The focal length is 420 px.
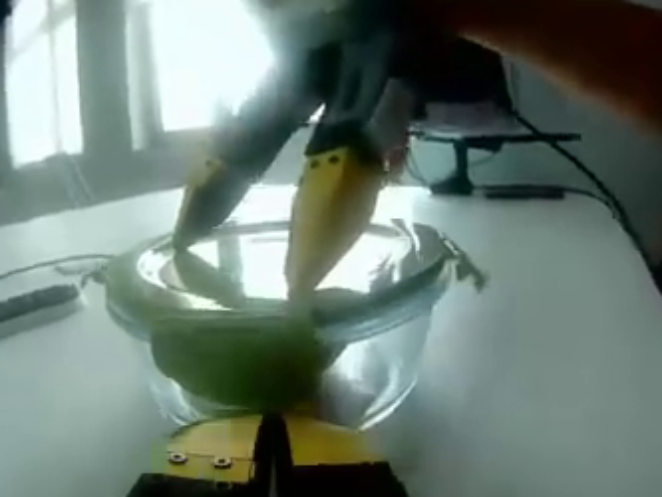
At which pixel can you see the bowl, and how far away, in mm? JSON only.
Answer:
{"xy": [392, 323], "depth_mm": 139}

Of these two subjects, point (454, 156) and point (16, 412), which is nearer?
point (16, 412)

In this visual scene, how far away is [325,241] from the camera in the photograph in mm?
149

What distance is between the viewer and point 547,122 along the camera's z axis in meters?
1.01

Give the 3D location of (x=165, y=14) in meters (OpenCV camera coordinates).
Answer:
(-0.860, -1.275, 1.897)

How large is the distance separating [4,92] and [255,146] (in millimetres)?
4645

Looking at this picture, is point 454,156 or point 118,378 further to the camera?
point 454,156

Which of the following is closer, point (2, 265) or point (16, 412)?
point (16, 412)

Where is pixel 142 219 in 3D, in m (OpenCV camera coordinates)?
(-0.364, -0.055, 0.755)

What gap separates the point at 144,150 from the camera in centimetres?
220.4

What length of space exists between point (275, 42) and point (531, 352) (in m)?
0.23

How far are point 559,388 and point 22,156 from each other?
427.6 cm

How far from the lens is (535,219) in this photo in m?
0.60

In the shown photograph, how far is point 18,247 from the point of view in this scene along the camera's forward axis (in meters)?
0.56

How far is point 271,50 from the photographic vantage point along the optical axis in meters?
0.22

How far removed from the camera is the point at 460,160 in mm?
1078

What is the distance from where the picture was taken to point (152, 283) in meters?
0.15

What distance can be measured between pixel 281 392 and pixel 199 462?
5.0 centimetres
